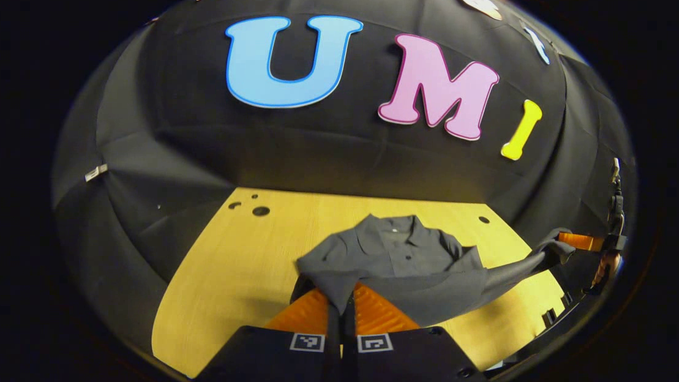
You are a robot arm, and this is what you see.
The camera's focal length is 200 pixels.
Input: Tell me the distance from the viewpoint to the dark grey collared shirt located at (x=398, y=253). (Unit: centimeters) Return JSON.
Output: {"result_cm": 46.8}
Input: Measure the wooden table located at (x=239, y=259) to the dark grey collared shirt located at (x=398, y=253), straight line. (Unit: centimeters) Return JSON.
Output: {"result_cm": 39.5}
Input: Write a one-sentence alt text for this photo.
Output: A fisheye view of grippers with orange fingers handling a dark grey shirt on a table, with colourful letters on a black backdrop behind.
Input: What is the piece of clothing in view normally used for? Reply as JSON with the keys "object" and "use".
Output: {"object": "collared shirt", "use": "worn on the upper body as clothing"}
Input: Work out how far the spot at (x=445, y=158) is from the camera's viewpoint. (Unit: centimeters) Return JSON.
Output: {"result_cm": 54.7}
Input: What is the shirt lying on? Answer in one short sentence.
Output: The shirt is lying on a light wooden table.
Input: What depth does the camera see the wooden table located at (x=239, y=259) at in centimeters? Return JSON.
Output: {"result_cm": 38.8}
